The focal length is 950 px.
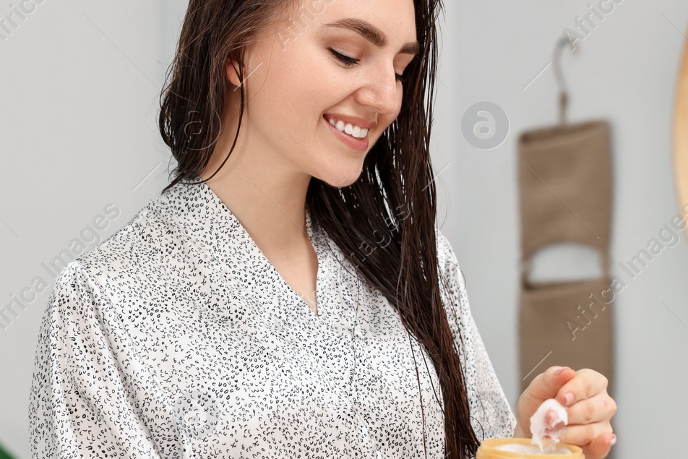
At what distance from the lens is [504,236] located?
210 cm

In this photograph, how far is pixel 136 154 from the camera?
7.42 ft

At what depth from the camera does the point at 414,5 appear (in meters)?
1.02

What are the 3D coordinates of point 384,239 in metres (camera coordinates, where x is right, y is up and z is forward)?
(0.05, -0.01, 1.07)

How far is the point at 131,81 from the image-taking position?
7.42ft

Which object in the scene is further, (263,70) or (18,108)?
(18,108)

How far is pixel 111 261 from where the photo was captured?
2.97ft

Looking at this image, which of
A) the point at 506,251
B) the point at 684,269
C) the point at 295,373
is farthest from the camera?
the point at 506,251

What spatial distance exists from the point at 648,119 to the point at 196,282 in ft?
3.58

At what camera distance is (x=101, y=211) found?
218cm

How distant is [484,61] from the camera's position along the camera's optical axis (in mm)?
2143

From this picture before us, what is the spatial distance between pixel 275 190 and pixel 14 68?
1.33m

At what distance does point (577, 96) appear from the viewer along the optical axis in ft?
6.24

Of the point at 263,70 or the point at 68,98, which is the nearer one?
the point at 263,70

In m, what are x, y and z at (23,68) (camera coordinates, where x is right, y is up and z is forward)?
(-0.71, 0.36, 2.11)

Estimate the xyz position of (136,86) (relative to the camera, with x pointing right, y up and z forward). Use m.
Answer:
(-0.49, 0.34, 2.27)

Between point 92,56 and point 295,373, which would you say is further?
point 92,56

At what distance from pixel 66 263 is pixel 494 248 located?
963 mm

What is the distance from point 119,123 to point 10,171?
0.29 meters

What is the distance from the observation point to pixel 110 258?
91cm

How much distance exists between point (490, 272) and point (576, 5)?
0.60m

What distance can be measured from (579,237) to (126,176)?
1054 millimetres

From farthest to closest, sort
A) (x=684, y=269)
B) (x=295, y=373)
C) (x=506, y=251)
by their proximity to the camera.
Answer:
(x=506, y=251) > (x=684, y=269) > (x=295, y=373)
